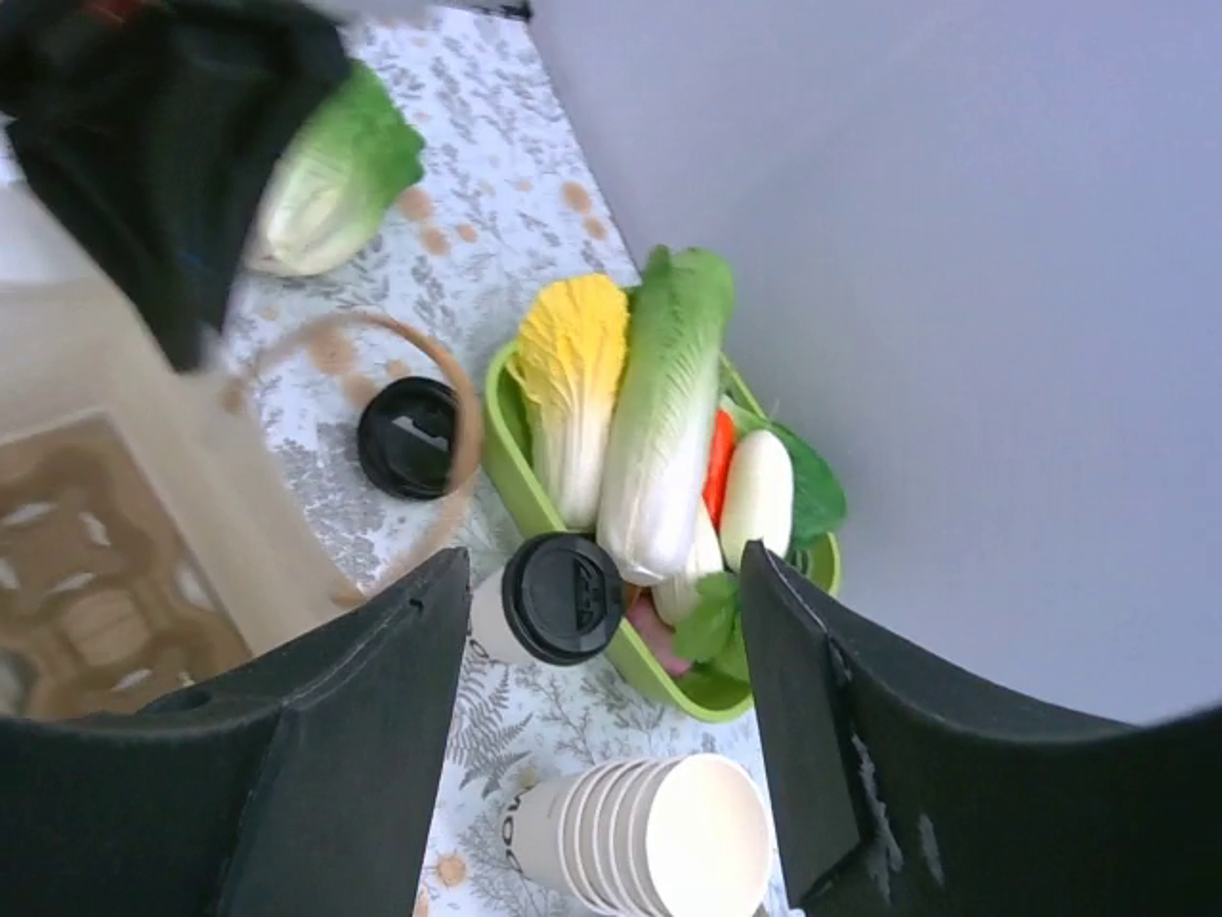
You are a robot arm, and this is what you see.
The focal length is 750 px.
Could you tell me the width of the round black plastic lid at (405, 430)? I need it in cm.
7.5 cm
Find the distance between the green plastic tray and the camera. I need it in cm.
61.8 cm
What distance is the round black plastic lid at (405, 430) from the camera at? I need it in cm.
56.9 cm
